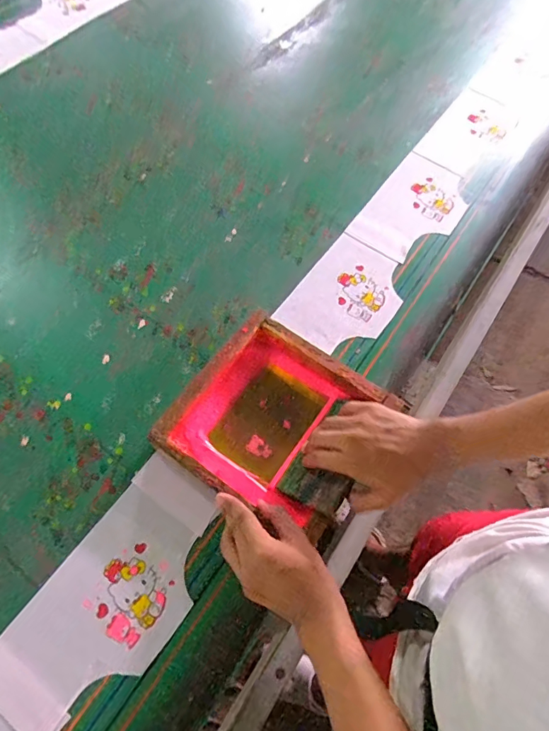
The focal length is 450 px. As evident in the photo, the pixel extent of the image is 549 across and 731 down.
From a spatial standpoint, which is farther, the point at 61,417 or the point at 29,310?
the point at 29,310

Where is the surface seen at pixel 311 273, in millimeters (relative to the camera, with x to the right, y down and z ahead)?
(61, -153, 749)

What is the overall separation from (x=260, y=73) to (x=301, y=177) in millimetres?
402

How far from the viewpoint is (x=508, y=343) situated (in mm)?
2062

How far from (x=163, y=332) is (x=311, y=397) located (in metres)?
0.249

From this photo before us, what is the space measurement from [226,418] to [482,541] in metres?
0.350

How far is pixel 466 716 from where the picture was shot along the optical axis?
0.322 metres

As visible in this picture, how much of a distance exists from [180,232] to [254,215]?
0.455ft

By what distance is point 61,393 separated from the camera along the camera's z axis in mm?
641

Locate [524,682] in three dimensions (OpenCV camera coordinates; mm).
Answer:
(160, 204, 290)

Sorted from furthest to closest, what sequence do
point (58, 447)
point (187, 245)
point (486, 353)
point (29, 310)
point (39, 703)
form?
1. point (486, 353)
2. point (187, 245)
3. point (29, 310)
4. point (58, 447)
5. point (39, 703)

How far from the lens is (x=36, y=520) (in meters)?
0.569

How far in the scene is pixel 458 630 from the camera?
378 mm

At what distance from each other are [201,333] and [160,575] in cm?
34.2

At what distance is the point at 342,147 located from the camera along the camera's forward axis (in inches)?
35.37

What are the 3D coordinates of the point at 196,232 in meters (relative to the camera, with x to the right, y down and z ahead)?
(-0.136, -0.233, 0.790)

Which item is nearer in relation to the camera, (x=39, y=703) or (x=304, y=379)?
(x=39, y=703)

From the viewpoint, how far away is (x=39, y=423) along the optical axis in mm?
617

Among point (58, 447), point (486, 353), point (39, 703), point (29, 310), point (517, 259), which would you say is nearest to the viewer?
point (39, 703)

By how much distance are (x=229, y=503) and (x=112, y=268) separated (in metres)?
0.440

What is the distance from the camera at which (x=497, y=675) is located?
0.313m

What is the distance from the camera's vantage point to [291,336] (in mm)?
658
